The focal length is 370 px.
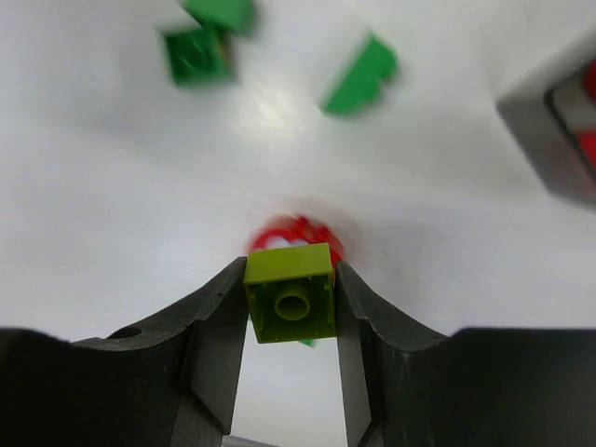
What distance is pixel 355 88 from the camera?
19.7 cm

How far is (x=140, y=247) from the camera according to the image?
264 millimetres

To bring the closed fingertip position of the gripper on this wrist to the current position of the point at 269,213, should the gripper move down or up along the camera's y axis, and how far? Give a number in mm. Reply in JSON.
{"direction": "up", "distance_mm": 24}

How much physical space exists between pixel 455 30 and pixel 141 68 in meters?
0.20

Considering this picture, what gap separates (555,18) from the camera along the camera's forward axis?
20.8 centimetres

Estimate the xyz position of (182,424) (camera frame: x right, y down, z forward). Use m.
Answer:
(-0.024, 0.040, 0.071)

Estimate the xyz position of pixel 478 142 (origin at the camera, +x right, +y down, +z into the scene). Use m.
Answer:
(0.108, -0.049, 0.228)

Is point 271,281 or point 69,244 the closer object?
point 271,281

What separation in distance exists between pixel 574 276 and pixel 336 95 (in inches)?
7.87

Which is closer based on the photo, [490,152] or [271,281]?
[271,281]

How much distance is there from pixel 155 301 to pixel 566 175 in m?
0.28

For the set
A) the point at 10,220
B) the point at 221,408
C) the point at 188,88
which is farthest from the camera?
the point at 10,220

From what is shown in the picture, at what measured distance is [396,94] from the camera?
0.737 feet

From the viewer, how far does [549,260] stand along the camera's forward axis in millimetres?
242

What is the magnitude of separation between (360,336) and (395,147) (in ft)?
0.59

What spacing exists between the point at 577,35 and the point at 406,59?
0.319 feet

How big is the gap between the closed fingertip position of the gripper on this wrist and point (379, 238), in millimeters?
114

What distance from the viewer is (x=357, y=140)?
23.3cm

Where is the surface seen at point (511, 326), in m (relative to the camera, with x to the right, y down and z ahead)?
(0.145, 0.075, 0.256)

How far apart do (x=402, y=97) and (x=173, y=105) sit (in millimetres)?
147

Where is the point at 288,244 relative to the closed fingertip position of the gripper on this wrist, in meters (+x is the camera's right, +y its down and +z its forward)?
(-0.005, -0.005, 0.076)

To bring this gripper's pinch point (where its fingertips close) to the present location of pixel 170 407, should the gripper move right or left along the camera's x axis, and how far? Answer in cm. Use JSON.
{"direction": "left", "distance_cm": 1.8}

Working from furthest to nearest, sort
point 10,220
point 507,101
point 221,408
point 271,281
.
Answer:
point 10,220 → point 507,101 → point 271,281 → point 221,408

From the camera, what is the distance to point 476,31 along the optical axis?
0.697 feet

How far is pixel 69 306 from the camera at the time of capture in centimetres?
28.2

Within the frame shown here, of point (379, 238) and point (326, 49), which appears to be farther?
point (379, 238)

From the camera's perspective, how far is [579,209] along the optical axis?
0.762 ft
